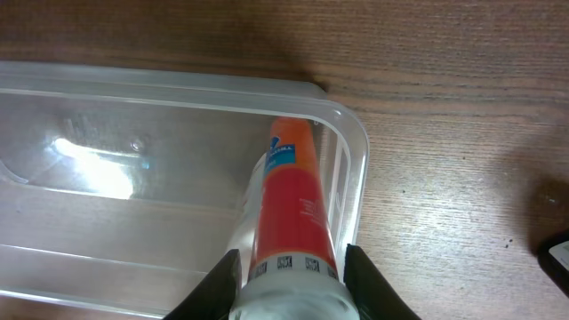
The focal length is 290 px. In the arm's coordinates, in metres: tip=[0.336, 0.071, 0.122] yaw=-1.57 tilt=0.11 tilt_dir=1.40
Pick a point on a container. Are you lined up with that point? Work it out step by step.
Container: at (133, 145)
Going straight down, the gripper lands at: (302, 135)
Gap right in the image ≈ -0.137 m
Gap up in the image ≈ -0.014 m
Image right, in the arm's axes = (cos(yaw), sin(yaw)) = (cos(-1.57), sin(-1.57)) = (0.001, -1.000)
Image up, in the arm's axes = (-sin(yaw), cos(yaw)) = (1.000, 0.001)
Move = gap right * image right + gap up * image up = -0.137 * (0.001, -1.000) + (-0.014) * (1.000, 0.001) = (-0.014, 0.137) m
Goal = tip + move = (0.336, 0.071) + (-0.014, 0.137) = (0.322, 0.208) m
Distance to move = sqrt((-0.014)^2 + 0.137^2) = 0.138 m
Lined up (within 0.02 m)? 0.138 >= 0.02, so no
